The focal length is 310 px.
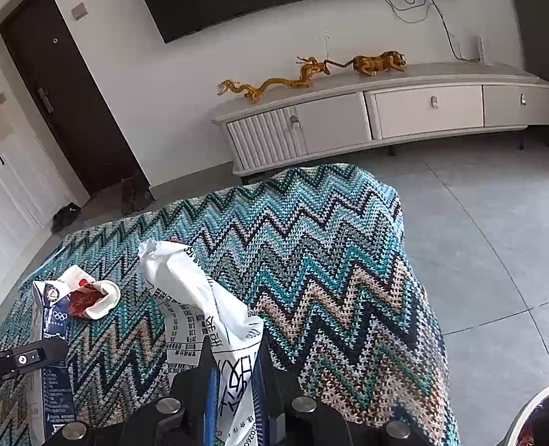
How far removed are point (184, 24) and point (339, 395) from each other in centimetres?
149.1

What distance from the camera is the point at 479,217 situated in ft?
3.055

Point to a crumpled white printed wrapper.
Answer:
(204,310)

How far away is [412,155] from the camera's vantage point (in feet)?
4.529

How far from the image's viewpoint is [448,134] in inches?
48.49

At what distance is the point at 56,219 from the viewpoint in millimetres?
2061

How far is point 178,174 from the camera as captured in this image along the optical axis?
5.548 ft

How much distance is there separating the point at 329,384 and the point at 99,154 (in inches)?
101.61

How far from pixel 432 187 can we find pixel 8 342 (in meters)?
1.384

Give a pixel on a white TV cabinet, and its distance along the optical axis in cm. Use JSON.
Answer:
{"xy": [379, 116], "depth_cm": 121.6}

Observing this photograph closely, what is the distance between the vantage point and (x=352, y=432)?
2.76 inches

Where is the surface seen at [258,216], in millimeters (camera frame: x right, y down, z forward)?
(-20, -8, 376)

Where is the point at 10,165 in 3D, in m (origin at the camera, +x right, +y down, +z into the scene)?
(-1.972, -0.542, 1.679)

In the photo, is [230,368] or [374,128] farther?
[374,128]

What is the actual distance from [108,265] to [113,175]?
2267 mm

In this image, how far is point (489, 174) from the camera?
3.665 feet

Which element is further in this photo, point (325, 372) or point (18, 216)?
point (18, 216)

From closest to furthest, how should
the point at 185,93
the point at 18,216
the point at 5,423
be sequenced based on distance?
the point at 5,423, the point at 185,93, the point at 18,216

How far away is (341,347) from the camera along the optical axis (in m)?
0.205
